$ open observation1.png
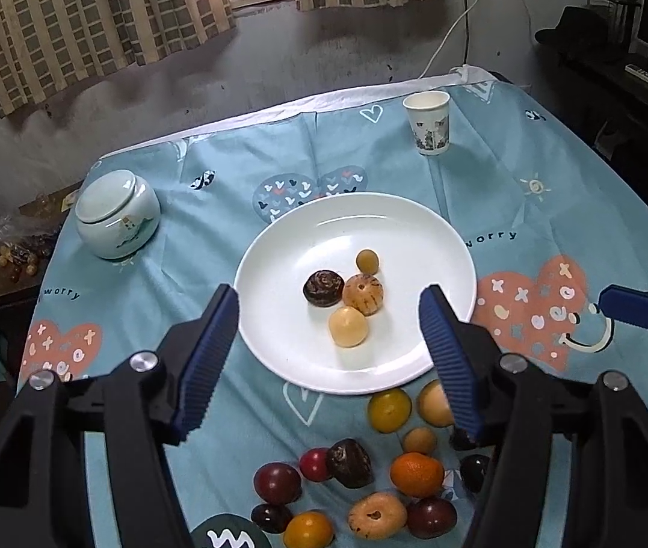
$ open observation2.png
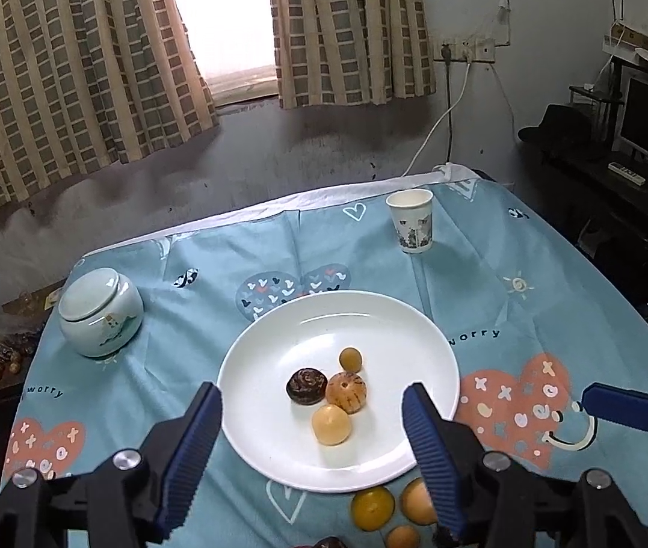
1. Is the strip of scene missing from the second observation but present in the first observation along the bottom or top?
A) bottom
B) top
A
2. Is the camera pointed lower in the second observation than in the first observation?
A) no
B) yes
A
